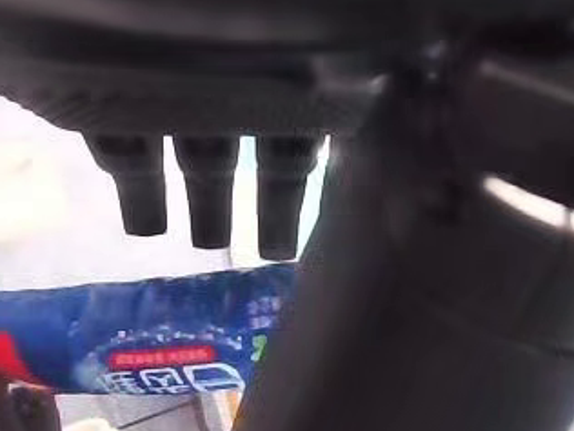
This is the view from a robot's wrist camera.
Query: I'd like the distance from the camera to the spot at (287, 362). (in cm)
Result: Around 7.3 centimetres.
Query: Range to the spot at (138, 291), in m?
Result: Around 0.148 metres.
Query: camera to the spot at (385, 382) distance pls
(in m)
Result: Around 0.063 metres.
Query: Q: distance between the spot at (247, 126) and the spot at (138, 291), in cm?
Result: Around 8.9 centimetres.
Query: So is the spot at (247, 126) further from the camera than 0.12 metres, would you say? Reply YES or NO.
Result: NO.
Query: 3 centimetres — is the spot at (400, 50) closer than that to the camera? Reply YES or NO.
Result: NO.
